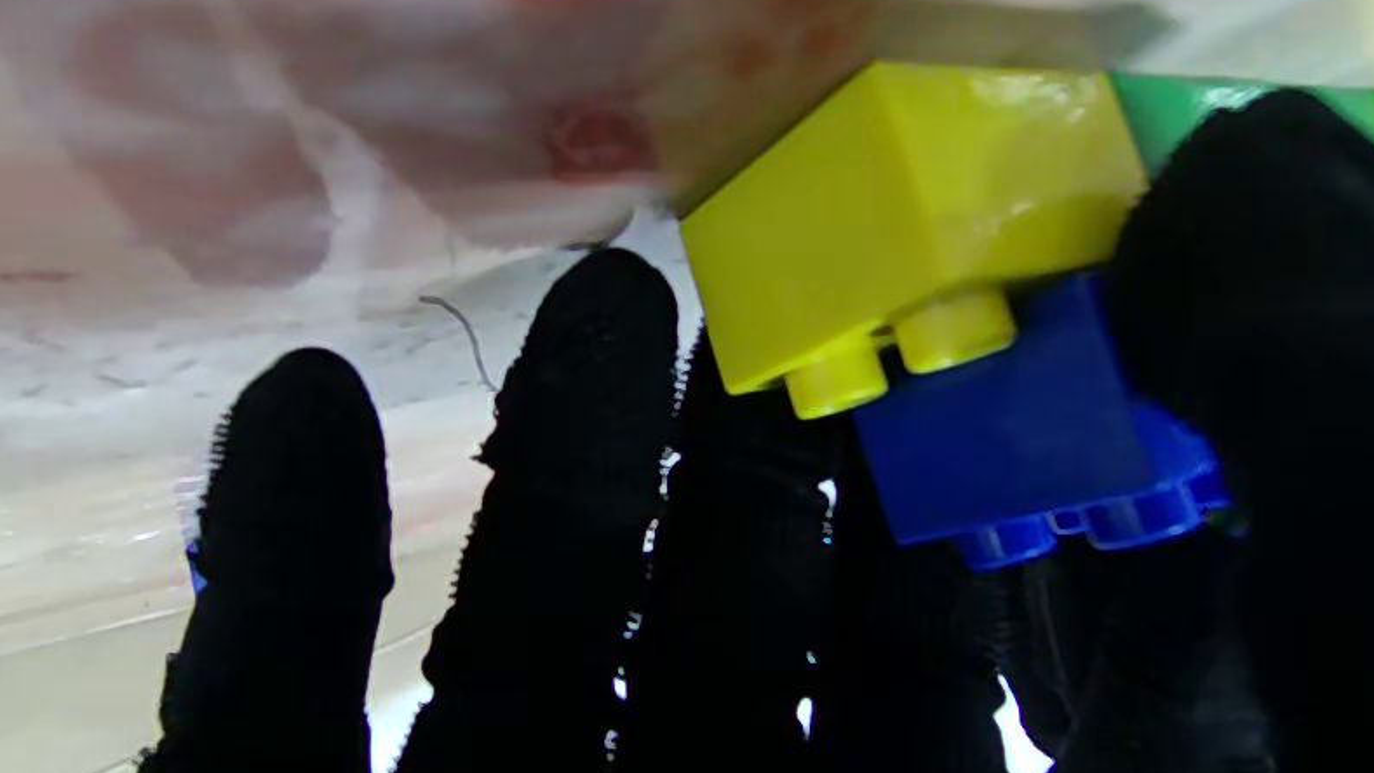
### After swapping the yellow brick @ (x=946, y=190) with the green brick @ (x=1155, y=98), is the yellow brick @ (x=946, y=190) on the right or left side of the green brick @ (x=1155, y=98), as seen by the camera?
right

### Suppose this photo were printed on window glass so it reads correctly from indoors. Seen from outdoors, is the yellow brick @ (x=946, y=190) to the right or left of the green brick @ (x=1155, y=98)?
right

### If someone blew on the small blue brick @ (x=1023, y=460) from the side facing the middle of the photo, which way would it drift in the image, right or left?
right

